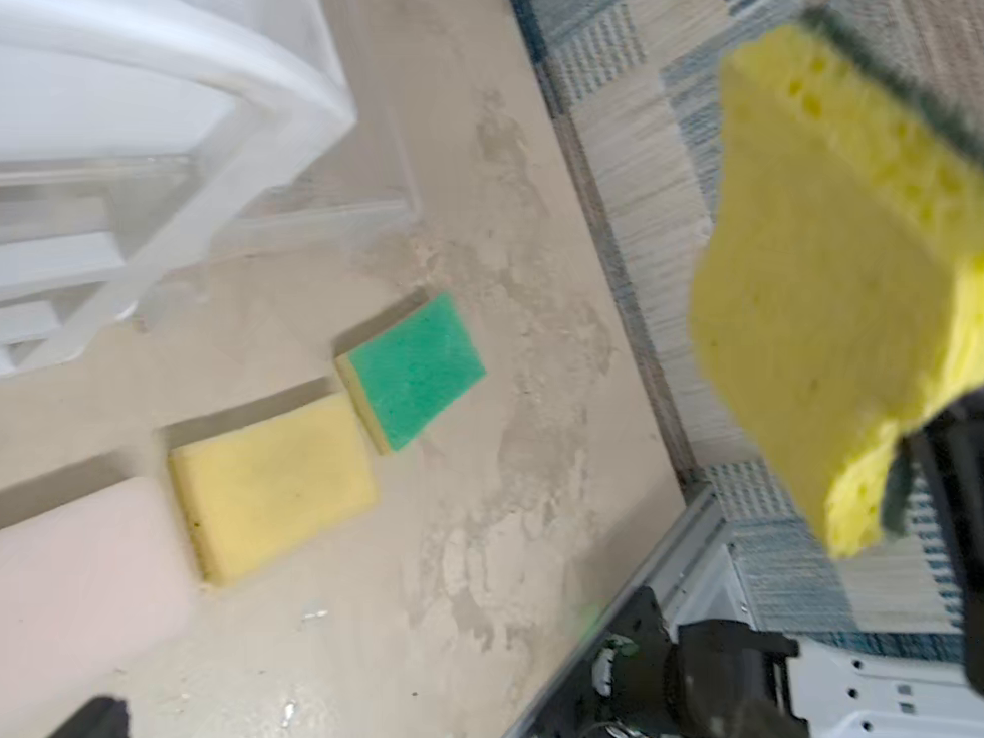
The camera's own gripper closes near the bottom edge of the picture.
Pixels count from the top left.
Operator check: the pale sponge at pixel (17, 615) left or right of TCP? Left.
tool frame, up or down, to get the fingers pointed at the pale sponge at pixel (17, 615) Down.
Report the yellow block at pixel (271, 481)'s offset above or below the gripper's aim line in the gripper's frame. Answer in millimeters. Down: 143 mm.
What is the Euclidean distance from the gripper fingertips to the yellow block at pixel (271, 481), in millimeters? 299 mm.
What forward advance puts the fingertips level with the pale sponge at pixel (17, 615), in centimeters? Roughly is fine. 14 cm.
